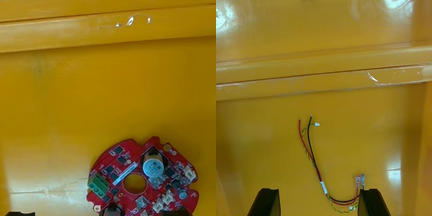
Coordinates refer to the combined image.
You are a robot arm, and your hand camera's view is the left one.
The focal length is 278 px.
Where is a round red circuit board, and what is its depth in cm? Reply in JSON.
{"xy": [141, 195], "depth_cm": 23.5}
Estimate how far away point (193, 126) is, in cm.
22.2
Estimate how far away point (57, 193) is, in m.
0.249
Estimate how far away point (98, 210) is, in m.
0.244
